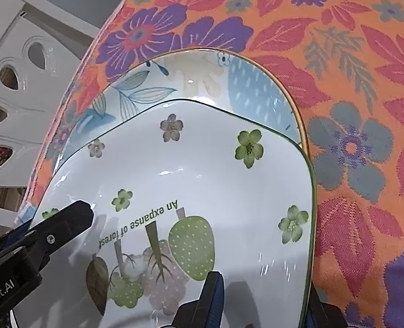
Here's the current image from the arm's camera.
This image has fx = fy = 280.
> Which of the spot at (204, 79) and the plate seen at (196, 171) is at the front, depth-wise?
It's the plate seen at (196, 171).
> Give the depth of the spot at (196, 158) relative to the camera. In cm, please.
Its depth is about 16.5 cm.
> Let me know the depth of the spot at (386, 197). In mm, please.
The spot at (386, 197) sits about 135 mm away.
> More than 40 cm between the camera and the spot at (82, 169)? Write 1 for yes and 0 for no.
0
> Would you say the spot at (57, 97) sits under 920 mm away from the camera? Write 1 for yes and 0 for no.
1
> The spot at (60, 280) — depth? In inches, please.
I'd say 6.2 in.
